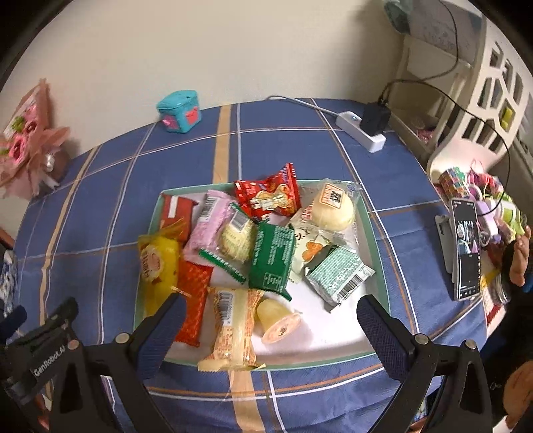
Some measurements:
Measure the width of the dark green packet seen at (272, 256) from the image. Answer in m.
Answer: 0.043 m
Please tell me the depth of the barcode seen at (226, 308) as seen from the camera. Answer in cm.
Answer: 18.6 cm
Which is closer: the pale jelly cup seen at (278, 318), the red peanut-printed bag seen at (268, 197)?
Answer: The pale jelly cup
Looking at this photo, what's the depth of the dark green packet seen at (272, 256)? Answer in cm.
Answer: 21.1 cm
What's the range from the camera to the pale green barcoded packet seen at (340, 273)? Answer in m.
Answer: 0.213 m
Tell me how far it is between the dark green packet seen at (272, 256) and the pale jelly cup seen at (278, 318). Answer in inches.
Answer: 2.5 in
